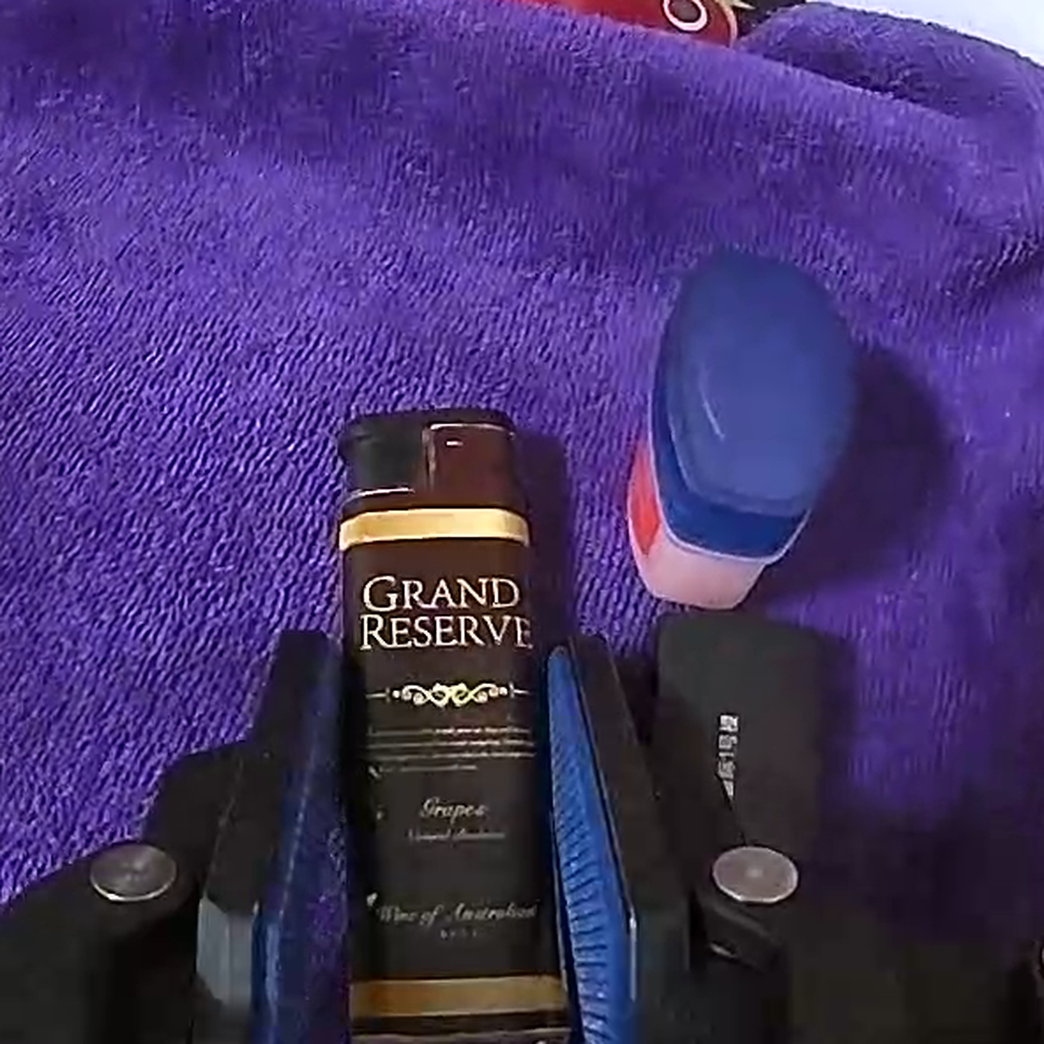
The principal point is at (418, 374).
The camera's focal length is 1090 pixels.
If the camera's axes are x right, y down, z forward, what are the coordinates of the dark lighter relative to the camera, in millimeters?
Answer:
[0, 37, 115]
